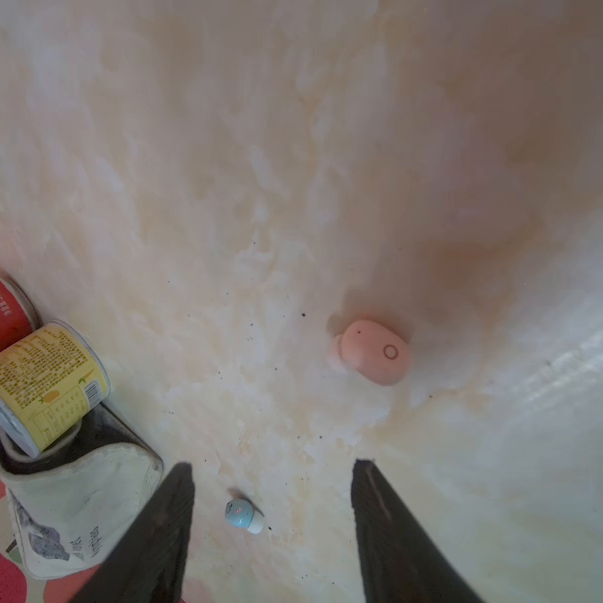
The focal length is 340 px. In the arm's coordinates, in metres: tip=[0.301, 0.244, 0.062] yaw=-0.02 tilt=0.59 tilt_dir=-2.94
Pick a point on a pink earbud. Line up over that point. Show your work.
Pink earbud: pixel (369, 350)
Where the gripper would land: (342, 369)
Offset right in the picture ≈ 0.010 m
Offset up in the picture ≈ 0.019 m
Picture right, in the arm's axes = (cos(yaw), sin(yaw)) = (cos(-0.02), sin(-0.02)) = (1.000, -0.020)
Picture up, in the arm's axes = (-sin(yaw), cos(yaw)) = (0.020, 1.000)
Move = offset right × picture right + offset up × picture up = 0.010 × (1.000, -0.020) + 0.019 × (0.020, 1.000) = (0.010, 0.019) m
New position = tip + move = (0.301, 0.244) + (0.010, 0.019) = (0.311, 0.263) m
Distance to move = √(0.010² + 0.019²) = 0.021 m
Lined up before the move (within 0.02 m)? 0.021 ≥ 0.02, so no
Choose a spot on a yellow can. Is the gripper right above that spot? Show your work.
Yellow can: pixel (40, 384)
Where the gripper would land: (342, 369)
Offset right in the picture ≈ -0.193 m
Offset up in the picture ≈ -0.085 m
Picture right, in the arm's axes = (cos(yaw), sin(yaw)) = (cos(-0.02), sin(-0.02)) = (1.000, -0.020)
Picture up, in the arm's axes = (-sin(yaw), cos(yaw)) = (0.020, 1.000)
Move = offset right × picture right + offset up × picture up = -0.193 × (1.000, -0.020) + (-0.085) × (0.020, 1.000) = (-0.195, -0.081) m
New position = tip + move = (0.301, 0.244) + (-0.195, -0.081) = (0.106, 0.163) m
Distance to move = √((-0.195)² + (-0.081)²) = 0.211 m
Lined up (within 0.02 m)? 0.211 ≥ 0.02, so no
